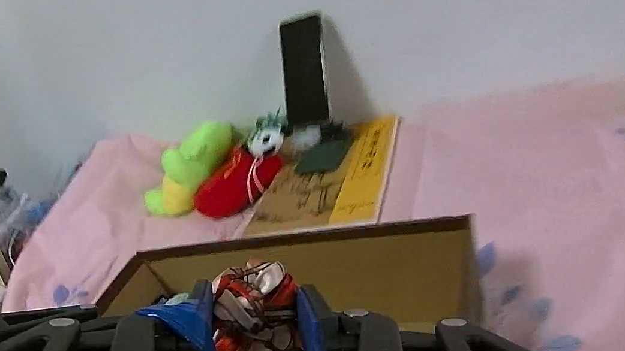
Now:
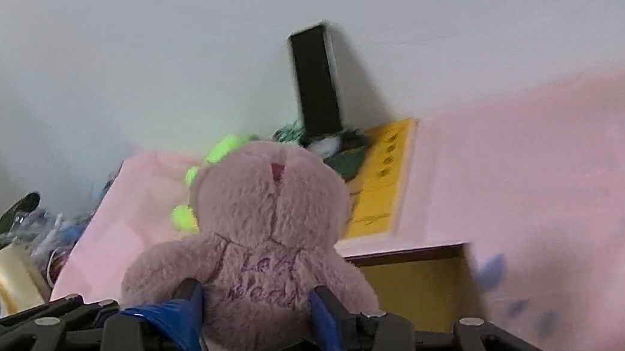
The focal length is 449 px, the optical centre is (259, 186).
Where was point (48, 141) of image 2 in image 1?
[20, 119]
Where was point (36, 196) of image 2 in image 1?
[2, 173]
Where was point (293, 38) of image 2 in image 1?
[283, 27]
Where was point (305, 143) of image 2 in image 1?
[286, 131]
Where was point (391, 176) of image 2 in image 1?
[375, 169]
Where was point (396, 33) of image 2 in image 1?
[388, 29]
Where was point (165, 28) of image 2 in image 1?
[154, 7]
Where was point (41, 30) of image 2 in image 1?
[27, 2]
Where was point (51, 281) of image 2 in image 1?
[12, 260]
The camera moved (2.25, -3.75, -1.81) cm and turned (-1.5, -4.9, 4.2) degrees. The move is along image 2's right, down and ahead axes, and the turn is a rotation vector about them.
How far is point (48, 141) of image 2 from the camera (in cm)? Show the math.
Match in image 1: (20, 119)
Lens distortion: too large to triangulate
Depth by eye ≈ 106.8 cm
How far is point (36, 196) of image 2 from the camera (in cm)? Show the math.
Match in image 1: (2, 173)
Lens distortion: too large to triangulate
Depth by eye ≈ 100.4 cm
